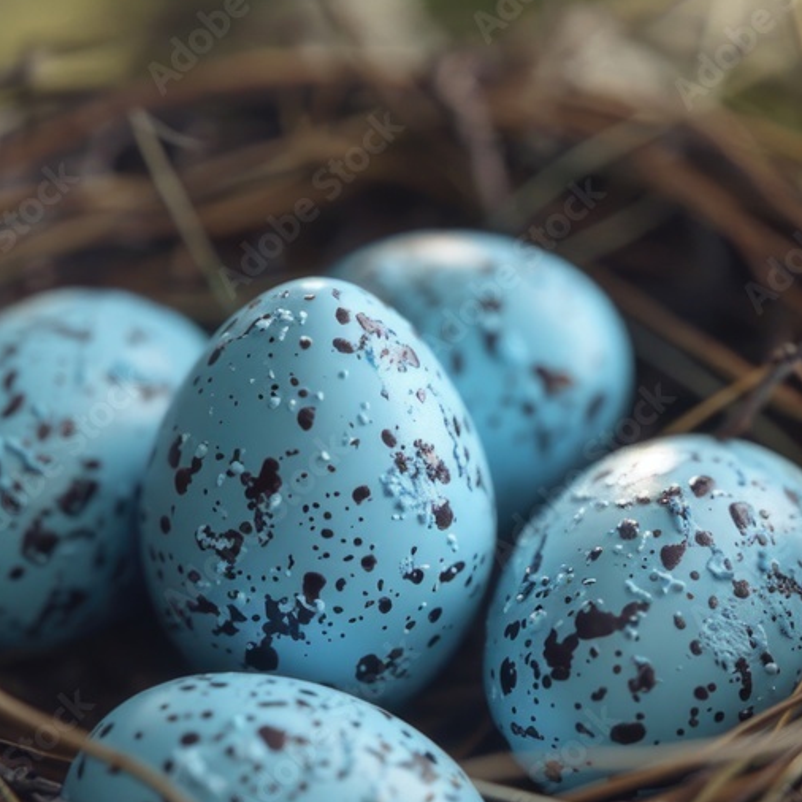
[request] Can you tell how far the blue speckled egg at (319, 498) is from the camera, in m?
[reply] 0.110 m
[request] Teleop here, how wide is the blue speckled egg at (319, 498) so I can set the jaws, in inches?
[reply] 0.9 in
